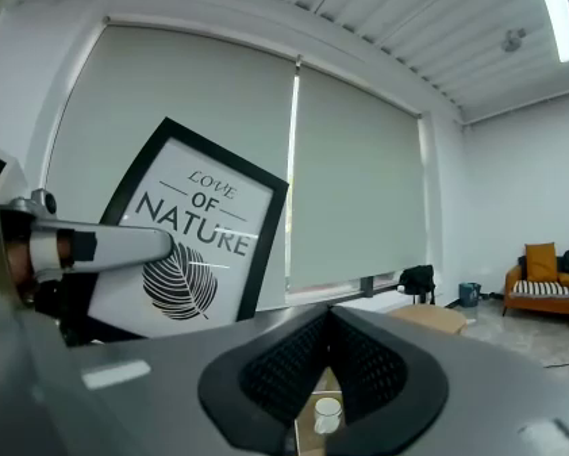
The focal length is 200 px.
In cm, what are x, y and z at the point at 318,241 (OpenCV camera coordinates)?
(26.1, 10.8, 158.4)

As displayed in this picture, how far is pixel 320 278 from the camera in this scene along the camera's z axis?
1590 millimetres

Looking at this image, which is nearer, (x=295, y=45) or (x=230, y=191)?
(x=230, y=191)

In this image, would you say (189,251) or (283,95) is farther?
(283,95)

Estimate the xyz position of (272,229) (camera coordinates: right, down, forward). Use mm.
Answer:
(-13, 1, 212)

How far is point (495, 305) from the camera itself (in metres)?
1.72

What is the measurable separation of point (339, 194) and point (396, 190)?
735 millimetres

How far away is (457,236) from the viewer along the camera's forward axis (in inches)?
78.57

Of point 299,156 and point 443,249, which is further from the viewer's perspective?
point 443,249

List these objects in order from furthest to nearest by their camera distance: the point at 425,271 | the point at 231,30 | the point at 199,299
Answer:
the point at 425,271 > the point at 231,30 > the point at 199,299

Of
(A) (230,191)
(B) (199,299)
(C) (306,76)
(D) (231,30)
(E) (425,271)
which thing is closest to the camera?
(B) (199,299)

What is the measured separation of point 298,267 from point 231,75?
1.56 m

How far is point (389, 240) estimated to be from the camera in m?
1.83

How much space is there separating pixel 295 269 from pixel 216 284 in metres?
1.38

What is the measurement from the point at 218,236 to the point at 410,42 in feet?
7.99

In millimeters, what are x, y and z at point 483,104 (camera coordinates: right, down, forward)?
(2781, -1756, 1713)

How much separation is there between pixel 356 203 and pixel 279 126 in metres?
0.92

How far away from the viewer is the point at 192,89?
1.27m

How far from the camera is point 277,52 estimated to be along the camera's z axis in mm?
1413

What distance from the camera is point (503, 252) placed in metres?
1.77

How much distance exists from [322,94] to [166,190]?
1.88 meters

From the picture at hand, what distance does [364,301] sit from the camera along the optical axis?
5.719 feet

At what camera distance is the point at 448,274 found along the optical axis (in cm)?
193.1
